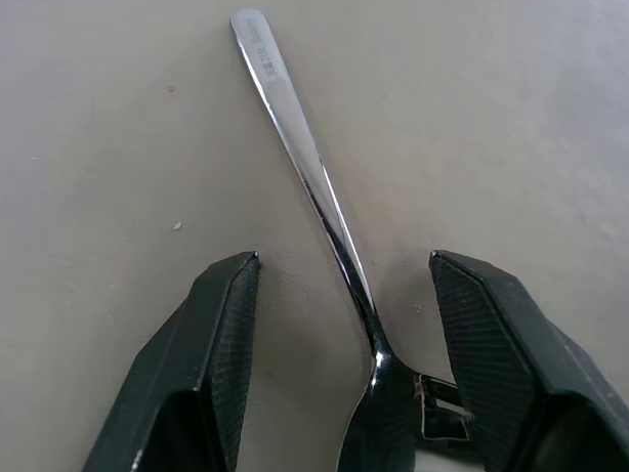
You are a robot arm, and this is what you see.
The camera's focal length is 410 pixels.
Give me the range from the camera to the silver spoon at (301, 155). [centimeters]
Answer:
In this image, the depth of the silver spoon at (301, 155) is roughly 11.2cm.
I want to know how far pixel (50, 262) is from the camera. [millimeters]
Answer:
Pixel (50, 262) appears at a camera distance of 101mm.
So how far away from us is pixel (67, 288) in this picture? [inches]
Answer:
From the viewpoint of this photo, pixel (67, 288) is 3.9in away.
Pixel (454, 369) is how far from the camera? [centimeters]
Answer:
From the lens, pixel (454, 369) is about 8.4cm away.
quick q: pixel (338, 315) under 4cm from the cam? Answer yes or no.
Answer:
no
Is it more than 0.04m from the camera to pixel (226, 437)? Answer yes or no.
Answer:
yes
